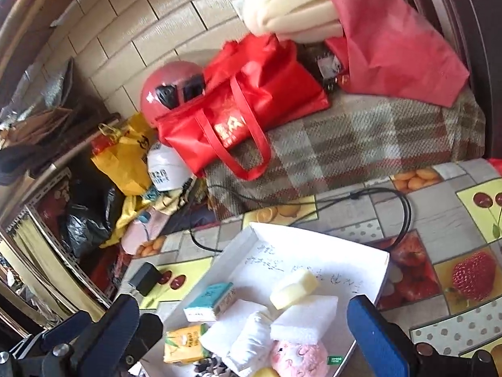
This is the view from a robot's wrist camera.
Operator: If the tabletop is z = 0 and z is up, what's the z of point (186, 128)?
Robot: It's 20.2 cm up.
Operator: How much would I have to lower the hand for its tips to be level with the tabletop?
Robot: I'd estimate 19.7 cm.
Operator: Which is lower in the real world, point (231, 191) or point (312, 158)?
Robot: It's point (231, 191).
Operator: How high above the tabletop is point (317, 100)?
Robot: It's 14.3 cm up.
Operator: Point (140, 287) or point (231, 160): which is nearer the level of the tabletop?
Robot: It's point (140, 287).
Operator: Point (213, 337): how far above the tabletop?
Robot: It's 4.7 cm up.
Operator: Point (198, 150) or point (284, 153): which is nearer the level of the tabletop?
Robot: Point (284, 153) is lower.
